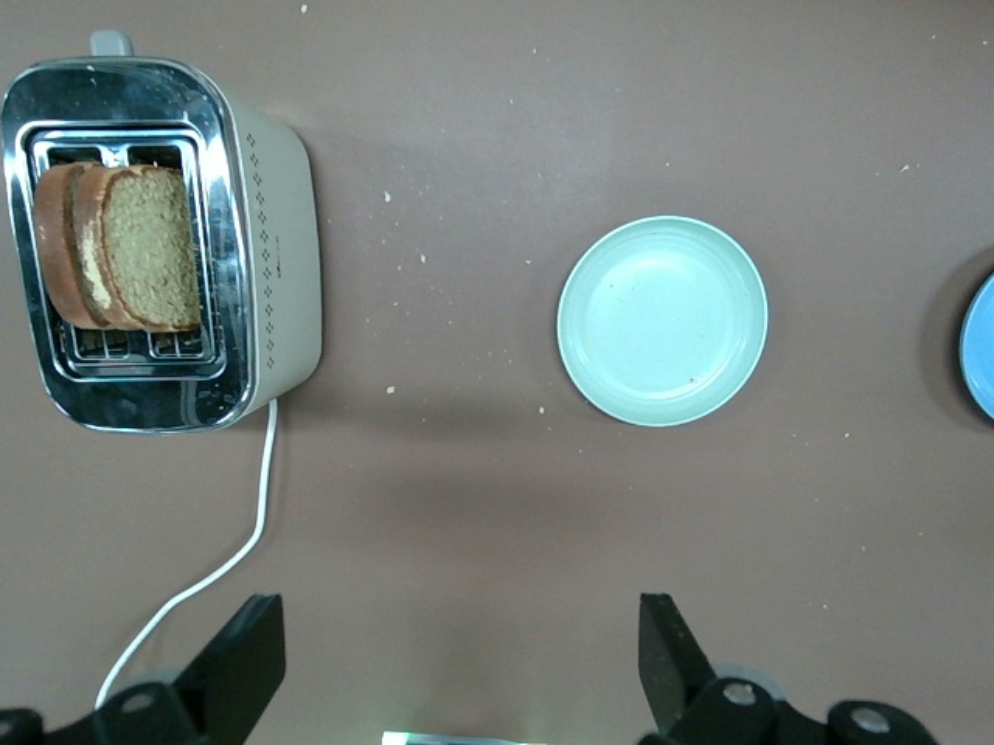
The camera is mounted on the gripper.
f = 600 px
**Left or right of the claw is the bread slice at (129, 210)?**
Left, that's it.

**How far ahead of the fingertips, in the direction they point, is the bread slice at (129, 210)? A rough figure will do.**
I'd say 0.22 meters.

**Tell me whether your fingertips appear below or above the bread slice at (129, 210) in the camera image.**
The fingertips appear below the bread slice at (129, 210) in the camera image.

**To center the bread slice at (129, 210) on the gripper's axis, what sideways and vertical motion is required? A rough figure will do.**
Move the gripper 0.22 meters to the left and 0.15 meters up.

